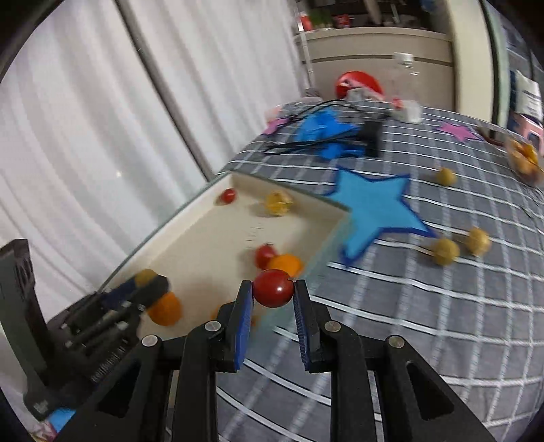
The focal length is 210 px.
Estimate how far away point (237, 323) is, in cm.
7.9
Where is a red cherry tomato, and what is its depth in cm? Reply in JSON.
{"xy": [272, 286], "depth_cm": 11.0}
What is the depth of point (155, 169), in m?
0.561
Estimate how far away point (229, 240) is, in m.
0.253
